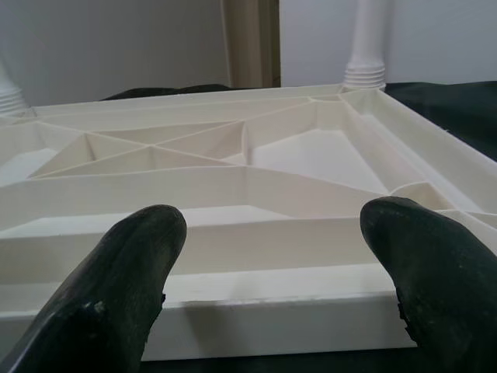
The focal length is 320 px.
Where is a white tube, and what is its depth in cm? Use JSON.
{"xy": [375, 13], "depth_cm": 44.3}
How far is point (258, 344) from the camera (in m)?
0.127
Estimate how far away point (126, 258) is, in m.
0.067
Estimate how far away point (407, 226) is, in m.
0.076
